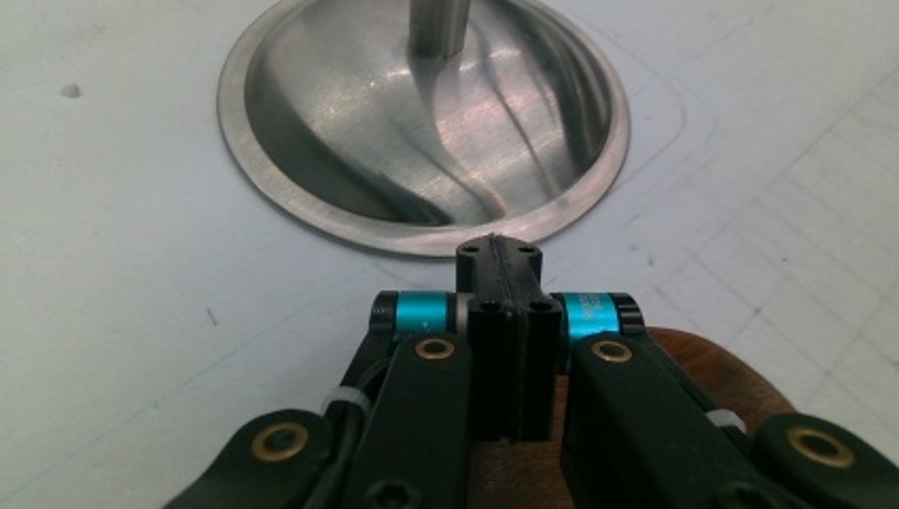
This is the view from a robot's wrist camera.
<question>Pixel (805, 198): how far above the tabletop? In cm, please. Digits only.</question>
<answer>0</answer>
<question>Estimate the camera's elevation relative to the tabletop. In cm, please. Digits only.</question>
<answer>12</answer>
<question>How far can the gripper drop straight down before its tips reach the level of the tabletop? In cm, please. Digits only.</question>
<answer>2</answer>
